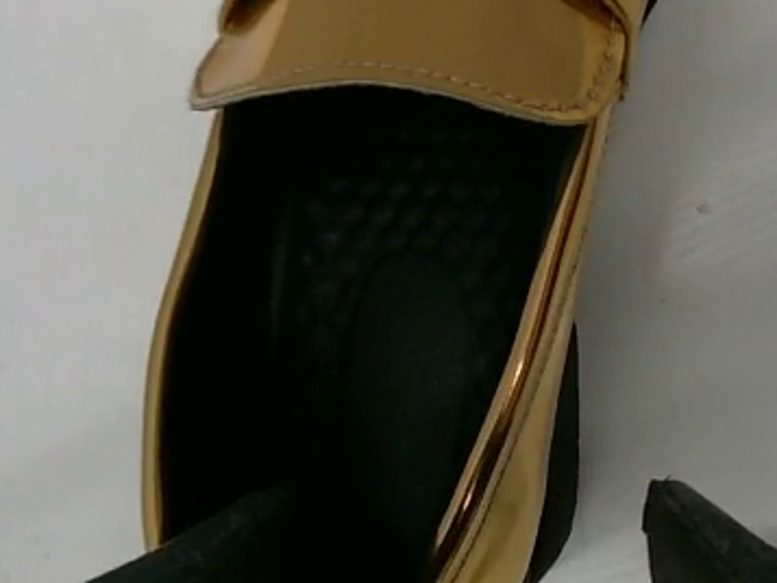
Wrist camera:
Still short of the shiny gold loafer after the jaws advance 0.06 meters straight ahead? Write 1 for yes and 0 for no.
0

